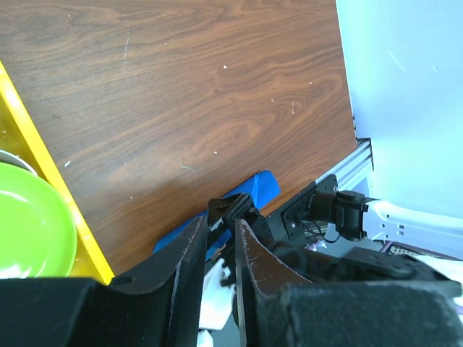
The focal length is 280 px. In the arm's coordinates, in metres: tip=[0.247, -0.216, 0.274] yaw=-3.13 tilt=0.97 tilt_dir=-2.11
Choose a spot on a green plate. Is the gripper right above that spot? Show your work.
Green plate: at (37, 227)
Going straight down, the gripper lands at: (98, 184)
Gap right in the image ≈ -0.068 m
Gap up in the image ≈ -0.032 m
Image right, in the arm's axes = (cos(yaw), sin(yaw)) = (cos(-3.13), sin(-3.13)) = (-1.000, -0.012)
Image up, in the arm's axes = (-sin(yaw), cos(yaw)) = (0.012, -1.000)
Move = gap right × image right + gap up × image up = -0.068 × (-1.000, -0.012) + (-0.032) × (0.012, -1.000) = (0.068, 0.033) m
Target = tip + move = (0.247, -0.216) + (0.068, 0.033) = (0.315, -0.183) m
Length of the move = √(0.068² + 0.033²) = 0.076 m
Lined up (within 0.02 m)? 0.076 ≥ 0.02, so no
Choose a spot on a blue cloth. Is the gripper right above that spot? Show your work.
Blue cloth: at (262, 187)
Going straight down, the gripper lands at: (98, 184)
Gap right in the image ≈ 0.270 m
Gap up in the image ≈ -0.019 m
Image right, in the arm's axes = (cos(yaw), sin(yaw)) = (cos(-3.13), sin(-3.13)) = (-1.000, -0.012)
Image up, in the arm's axes = (-sin(yaw), cos(yaw)) = (0.012, -1.000)
Move = gap right × image right + gap up × image up = 0.270 × (-1.000, -0.012) + (-0.019) × (0.012, -1.000) = (-0.270, 0.016) m
Target = tip + move = (0.247, -0.216) + (-0.270, 0.016) = (-0.023, -0.200) m
Length of the move = √((-0.270)² + 0.016²) = 0.270 m
Lined up (within 0.02 m)? 0.270 ≥ 0.02, so no
